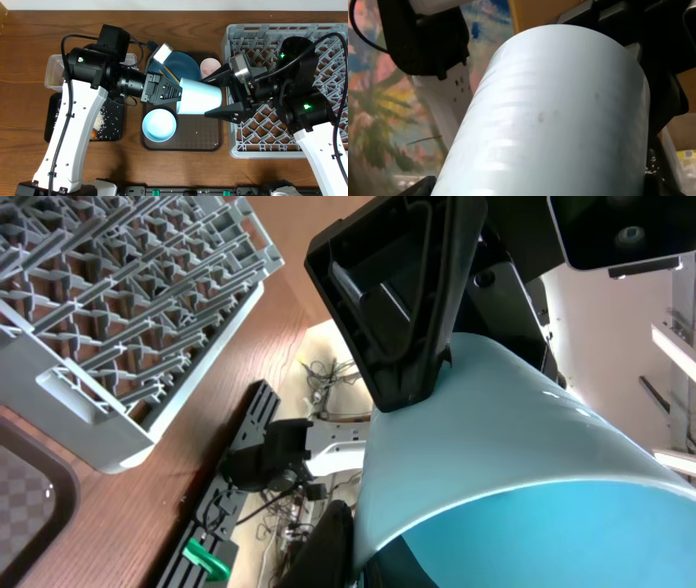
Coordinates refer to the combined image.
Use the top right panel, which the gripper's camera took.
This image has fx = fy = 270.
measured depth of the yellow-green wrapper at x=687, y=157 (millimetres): 582
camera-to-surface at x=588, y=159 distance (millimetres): 71
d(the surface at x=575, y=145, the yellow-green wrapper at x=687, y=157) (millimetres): 631
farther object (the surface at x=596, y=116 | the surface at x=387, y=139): surface at x=387, y=139
